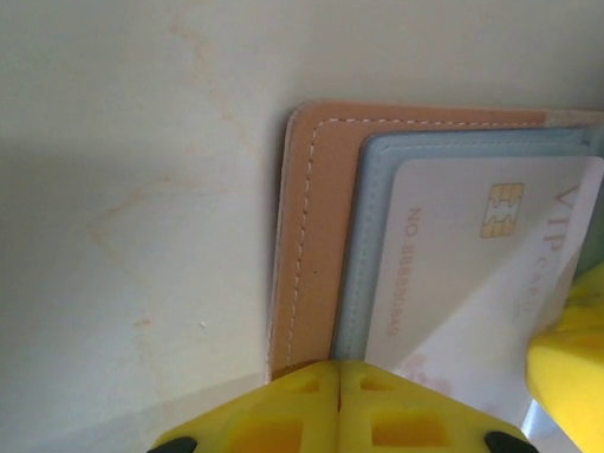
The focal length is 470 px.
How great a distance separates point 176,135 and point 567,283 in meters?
0.10

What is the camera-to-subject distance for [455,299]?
0.10 metres

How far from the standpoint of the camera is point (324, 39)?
0.07m

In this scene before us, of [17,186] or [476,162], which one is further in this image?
[476,162]

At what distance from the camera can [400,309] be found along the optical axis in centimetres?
9.2

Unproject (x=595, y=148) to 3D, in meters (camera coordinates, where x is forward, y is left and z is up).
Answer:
(0.103, -0.068, 0.018)

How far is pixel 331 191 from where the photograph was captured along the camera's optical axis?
7.7cm

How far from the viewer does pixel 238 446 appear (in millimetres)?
68

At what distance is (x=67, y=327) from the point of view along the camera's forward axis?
0.07m

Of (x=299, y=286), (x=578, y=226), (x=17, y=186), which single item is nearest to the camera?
(x=17, y=186)

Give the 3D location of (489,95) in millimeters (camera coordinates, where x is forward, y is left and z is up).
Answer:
(93, -39, 27)

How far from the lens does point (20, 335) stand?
0.07 m

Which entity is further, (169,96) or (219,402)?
(219,402)

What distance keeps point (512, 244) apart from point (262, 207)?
0.182 ft

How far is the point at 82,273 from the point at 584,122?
0.11m

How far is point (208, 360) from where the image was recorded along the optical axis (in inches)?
3.26

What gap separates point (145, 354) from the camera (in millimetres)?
76

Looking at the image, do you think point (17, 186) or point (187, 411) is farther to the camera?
point (187, 411)

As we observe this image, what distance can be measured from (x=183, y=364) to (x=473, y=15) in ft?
0.27

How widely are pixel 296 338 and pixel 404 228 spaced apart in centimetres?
2.8

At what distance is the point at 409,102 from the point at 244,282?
0.04 meters

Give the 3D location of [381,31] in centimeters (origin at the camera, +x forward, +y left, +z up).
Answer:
(7.5, -1.3, 3.2)

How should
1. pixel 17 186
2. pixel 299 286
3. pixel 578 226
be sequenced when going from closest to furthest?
pixel 17 186
pixel 299 286
pixel 578 226
